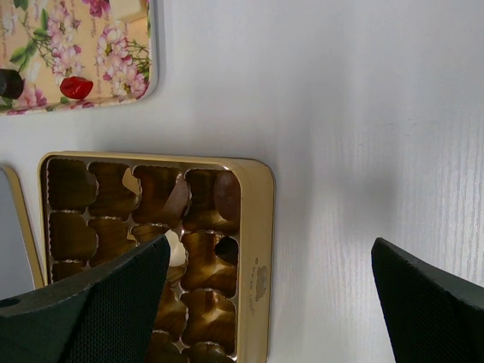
(1) Pulling the gold gridded box at pixel (x=101, y=197) to centre it in the picture: is the leading edge its left or right side?
(A) right (B) left
Solution: (A) right
(2) Counting pixel columns from the left edge, does the gold gridded box at pixel (x=101, y=197) come before the middle column?
(A) yes (B) no
Solution: (A) yes
(3) Could the gripper sweep through the whole right half of the photo and hit the part of the tray at pixel (x=56, y=40)?
(A) yes (B) no
Solution: (B) no
(4) Which half of a mirrored copy of this photo contains the part of the tray at pixel (x=56, y=40), right or left?
(A) right (B) left
Solution: (A) right
